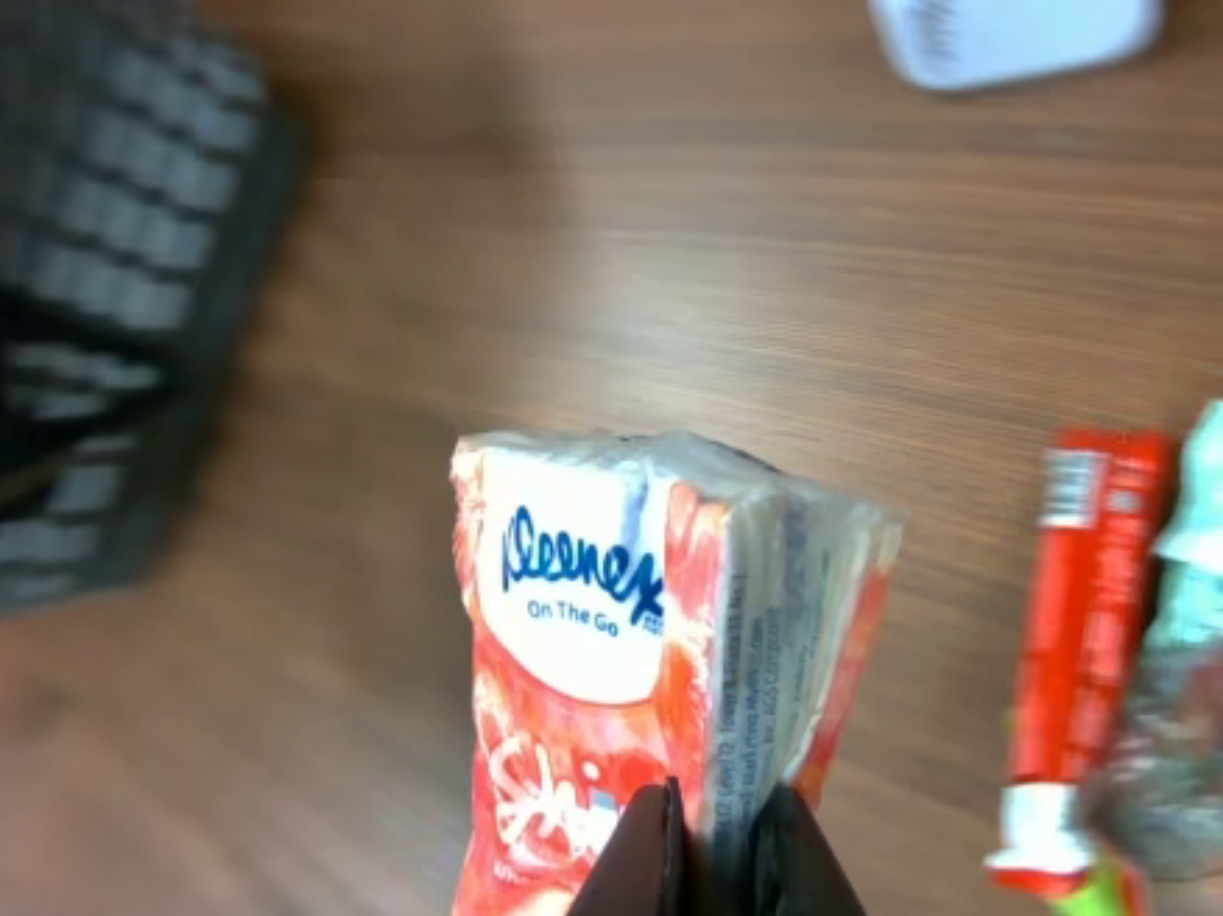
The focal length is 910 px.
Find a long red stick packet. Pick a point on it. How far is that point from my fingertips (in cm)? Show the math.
Where the fingertips would meet: pixel (721, 832), depth ≈ 9.5 cm
Long red stick packet: pixel (1107, 464), depth ≈ 28.4 cm
Ahead = object depth - fingertip depth = 28.4 - 9.5 = 18.9 cm
Right of the fingertips ≈ 12.1 cm
Down from the fingertips ≈ -4.6 cm
Total distance = sqrt(ahead^2 + right^2 + down^2) = sqrt(18.9^2 + 12.1^2 + (-4.6)^2) = 22.9 cm
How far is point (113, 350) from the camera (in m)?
0.485
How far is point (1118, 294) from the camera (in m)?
0.316
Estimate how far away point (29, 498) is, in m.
0.469
